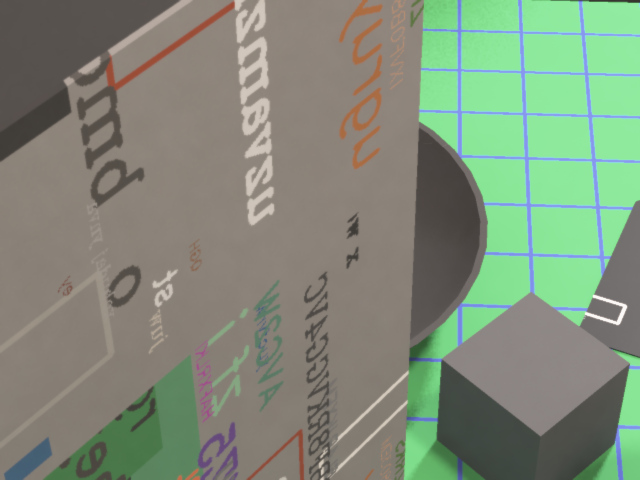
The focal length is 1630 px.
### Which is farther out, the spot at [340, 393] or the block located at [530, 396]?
The block located at [530, 396]

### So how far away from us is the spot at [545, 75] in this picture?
765 mm

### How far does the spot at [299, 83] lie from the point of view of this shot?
326 mm

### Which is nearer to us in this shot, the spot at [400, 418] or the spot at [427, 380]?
The spot at [400, 418]

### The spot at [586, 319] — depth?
658 mm

